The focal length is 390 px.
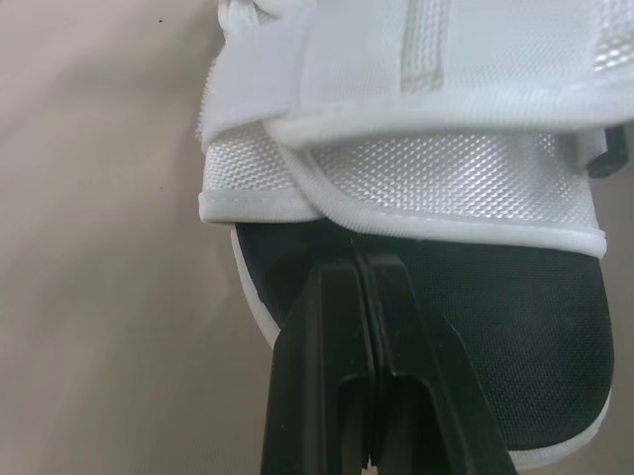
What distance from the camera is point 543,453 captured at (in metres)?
0.08

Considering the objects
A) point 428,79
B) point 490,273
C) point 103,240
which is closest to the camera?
point 428,79

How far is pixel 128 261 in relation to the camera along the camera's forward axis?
0.376 feet

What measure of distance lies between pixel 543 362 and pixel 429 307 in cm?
3.8

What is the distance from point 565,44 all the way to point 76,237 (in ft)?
0.43

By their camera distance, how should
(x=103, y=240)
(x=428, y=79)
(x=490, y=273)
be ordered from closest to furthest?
1. (x=428, y=79)
2. (x=490, y=273)
3. (x=103, y=240)

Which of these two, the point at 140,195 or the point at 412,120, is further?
the point at 140,195

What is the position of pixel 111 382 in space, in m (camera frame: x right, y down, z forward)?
(-0.052, 0.036, 0.097)

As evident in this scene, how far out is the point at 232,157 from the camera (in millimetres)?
94

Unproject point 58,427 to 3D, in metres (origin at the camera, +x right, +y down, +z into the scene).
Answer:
(-0.062, 0.045, 0.092)

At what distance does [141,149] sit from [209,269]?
0.06m

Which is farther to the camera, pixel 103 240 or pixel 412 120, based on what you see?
pixel 103 240

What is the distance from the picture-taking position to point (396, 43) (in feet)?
0.22

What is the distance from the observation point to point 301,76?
0.245 ft

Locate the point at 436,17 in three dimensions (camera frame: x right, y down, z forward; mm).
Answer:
(21, -38, 67)

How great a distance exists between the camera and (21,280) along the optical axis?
0.11m

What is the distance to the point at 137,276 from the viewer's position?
0.369ft

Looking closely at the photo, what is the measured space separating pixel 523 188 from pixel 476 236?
0.64 inches

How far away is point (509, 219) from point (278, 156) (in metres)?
0.06

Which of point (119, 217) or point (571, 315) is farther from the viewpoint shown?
point (119, 217)

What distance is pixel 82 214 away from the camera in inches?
4.84

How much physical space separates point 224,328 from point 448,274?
0.06 metres

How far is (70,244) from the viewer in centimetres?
11.7
